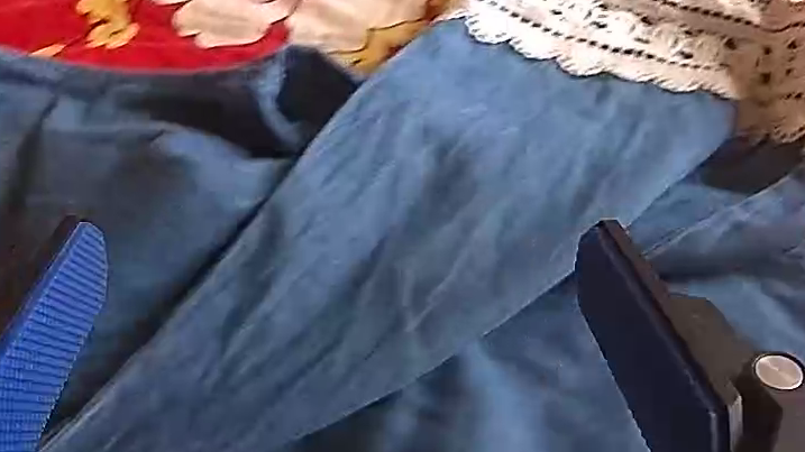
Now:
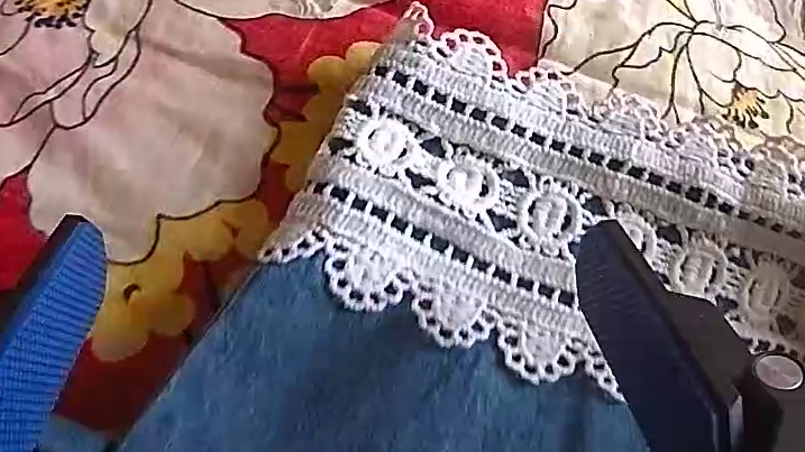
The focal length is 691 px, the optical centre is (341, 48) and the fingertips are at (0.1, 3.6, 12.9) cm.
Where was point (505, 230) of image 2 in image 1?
[556, 15]
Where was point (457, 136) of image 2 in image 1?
out of view
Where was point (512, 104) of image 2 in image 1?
out of view
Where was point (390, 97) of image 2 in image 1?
out of view
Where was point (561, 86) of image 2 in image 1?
out of view
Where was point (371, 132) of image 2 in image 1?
out of view
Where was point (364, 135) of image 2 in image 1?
out of view
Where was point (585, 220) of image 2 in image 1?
[598, 13]
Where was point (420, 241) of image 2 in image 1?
[515, 18]
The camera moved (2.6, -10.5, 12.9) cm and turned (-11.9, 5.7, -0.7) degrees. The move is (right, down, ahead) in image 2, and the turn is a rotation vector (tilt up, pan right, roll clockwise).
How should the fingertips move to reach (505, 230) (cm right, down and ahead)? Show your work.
In image 1: (556, 15)
Lens distortion: small
Corrected for the turn = (556, 15) rotated by (11.9, -5.7, 0.7) degrees = (489, -127)
Shift in y = -127 − 230 = -357 px
Pixels from centre = -127 − 48 = -175 px
Depth = (focal length × move down − pixels from centre × move ahead) ÷ shift = (691 × (-10.5) − (-175) × 12.9) ÷ (-357) = (-7255.5 − (-2257.5)) ÷ (-357) = -4998 ÷ (-357) = 14.0 cm
Right of the camera ≈ 3.5 cm
Down from the camera ≈ 3.9 cm
Offset = (right, down, depth) − fingertips = (3.5, 3.9, 14.0) − (0.1, 3.6, 12.9) = (3.4, 0.3, 1.1) cm
Would the fingertips close on that exact spot? maybe
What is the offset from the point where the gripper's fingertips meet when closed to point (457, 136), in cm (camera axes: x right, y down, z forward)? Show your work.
In image 1: out of view, so can't triangulate
Depth by eye ≈ 14.7 cm
Right of the camera = (x − centre x) × depth ÷ focal length = (457 − 341) × 14.7 ÷ 691 = 2.5 cm
Down from the camera = (y − centre y) × depth ÷ focal length = (136 − 48) × 14.7 ÷ 691 = 1.9 cm
Offset = (right, down, depth) − fingertips = (2.5, 1.9, 14.7) − (0.1, 3.6, 12.9) = (2.4, -1.7, 1.8) cm
Would the fingertips close on that exact spot? no
